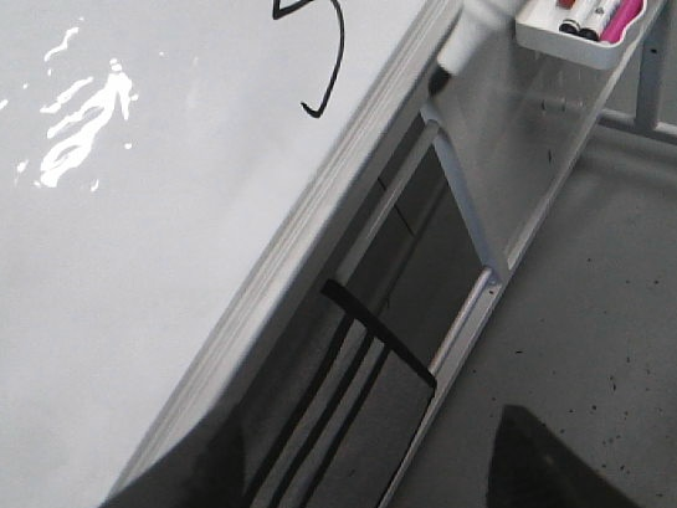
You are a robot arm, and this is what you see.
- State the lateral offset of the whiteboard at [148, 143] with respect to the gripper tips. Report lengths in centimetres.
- 8.9 cm left.
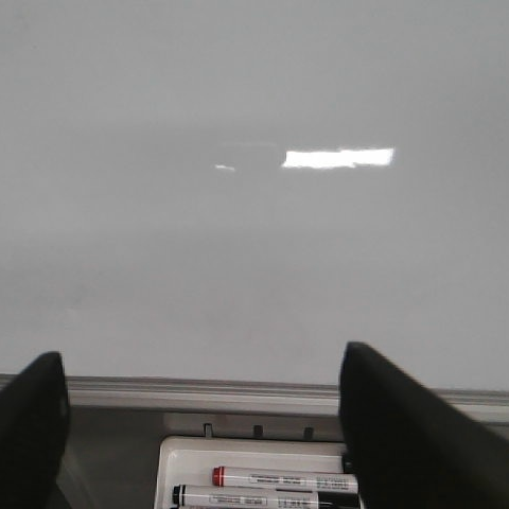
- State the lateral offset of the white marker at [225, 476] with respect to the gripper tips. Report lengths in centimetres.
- 1.9 cm right.
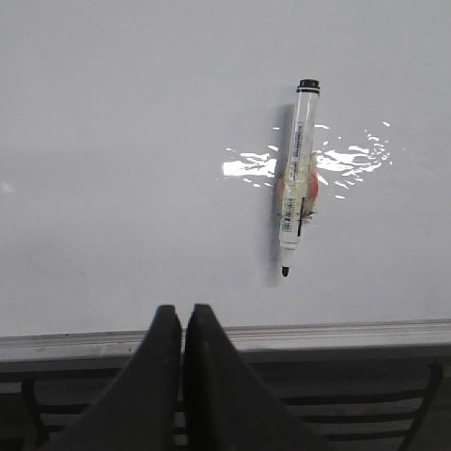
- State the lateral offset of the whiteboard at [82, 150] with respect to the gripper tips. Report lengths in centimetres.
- 7.1 cm left.
